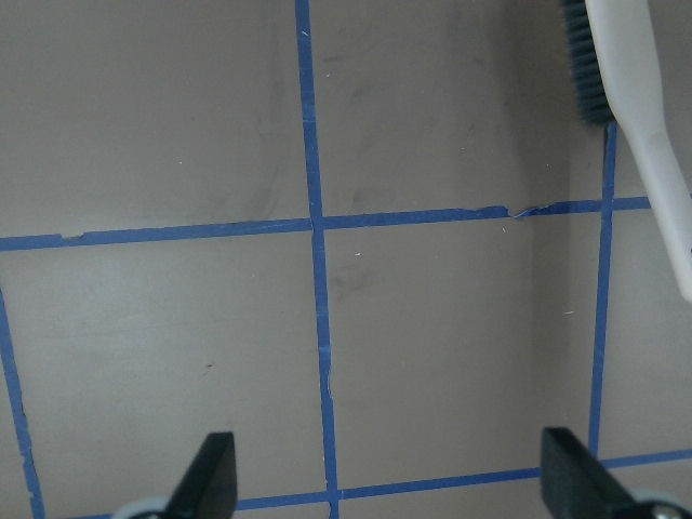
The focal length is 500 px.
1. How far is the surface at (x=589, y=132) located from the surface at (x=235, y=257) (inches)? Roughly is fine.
Around 12 inches
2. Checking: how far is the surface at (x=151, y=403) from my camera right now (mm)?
Around 407 millimeters
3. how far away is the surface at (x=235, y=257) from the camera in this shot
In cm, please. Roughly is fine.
Around 39 centimeters
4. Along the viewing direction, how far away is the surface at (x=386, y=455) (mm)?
Around 437 millimeters
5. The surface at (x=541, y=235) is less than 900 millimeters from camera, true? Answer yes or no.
Yes
